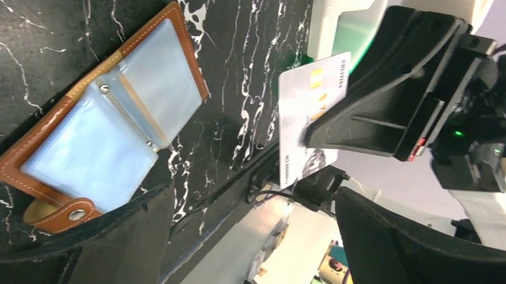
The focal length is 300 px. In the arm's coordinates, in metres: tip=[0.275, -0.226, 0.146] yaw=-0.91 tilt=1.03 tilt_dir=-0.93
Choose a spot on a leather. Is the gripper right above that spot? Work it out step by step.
Leather: pixel (52, 206)
Spot straight below the gripper: (92, 105)
Offset right in the image ~ -0.056 m
Offset up in the image ~ -0.046 m
Image right, in the arm's axes = (cos(yaw), sin(yaw)) = (cos(-0.91), sin(-0.91)) = (0.614, -0.790)
Image up, in the arm's axes = (-sin(yaw), cos(yaw)) = (0.790, 0.614)
Move = offset right * image right + offset up * image up = -0.056 * (0.614, -0.790) + (-0.046) * (0.790, 0.614) = (-0.071, 0.016) m
New position = tip + move = (0.275, -0.226) + (-0.071, 0.016) = (0.204, -0.210) m
Distance to move = sqrt((-0.071)**2 + 0.016**2) = 0.073 m
Lined up (within 0.02 m)? 0.073 >= 0.02, so no
